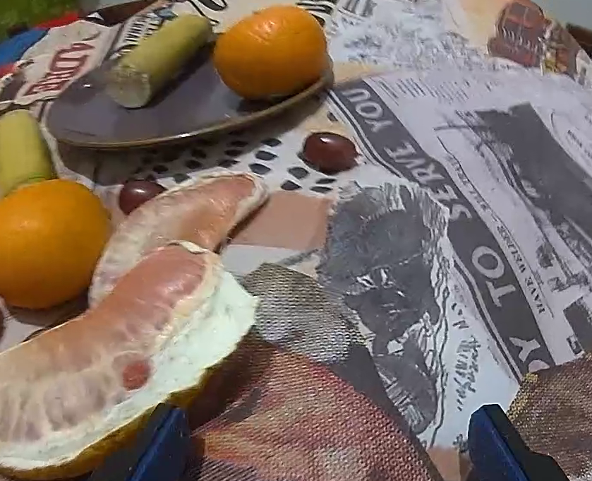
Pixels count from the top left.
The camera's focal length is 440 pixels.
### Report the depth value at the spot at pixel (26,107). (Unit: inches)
11.6 in.

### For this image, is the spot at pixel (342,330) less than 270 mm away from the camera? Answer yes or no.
Yes.

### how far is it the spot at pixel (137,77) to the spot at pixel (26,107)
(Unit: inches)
4.5 in.

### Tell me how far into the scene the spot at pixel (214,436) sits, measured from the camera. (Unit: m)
0.124 m.

